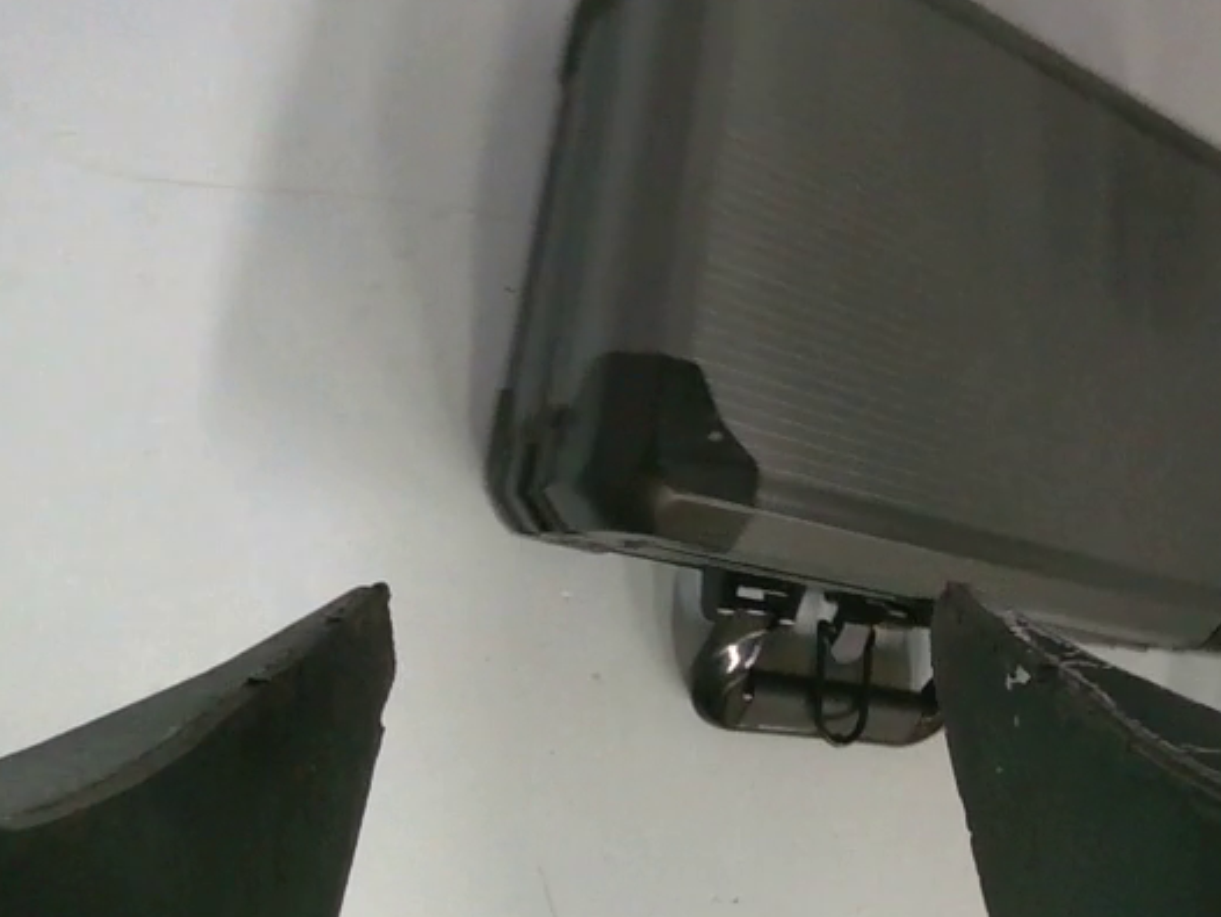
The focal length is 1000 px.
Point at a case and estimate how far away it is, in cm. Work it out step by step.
Pixel: (908, 344)
Endpoints: (872, 594), (977, 5)
Span in the image = √((977 - 872)² + (594 - 5)²) = 598 px
Actual span ≈ 20.6 cm
Distance = focal length · actual span / span in the image = 1000 · 20.6 / 598 = 34.4 cm
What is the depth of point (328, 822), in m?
0.122
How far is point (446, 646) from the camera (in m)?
0.348
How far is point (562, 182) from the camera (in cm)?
34.4
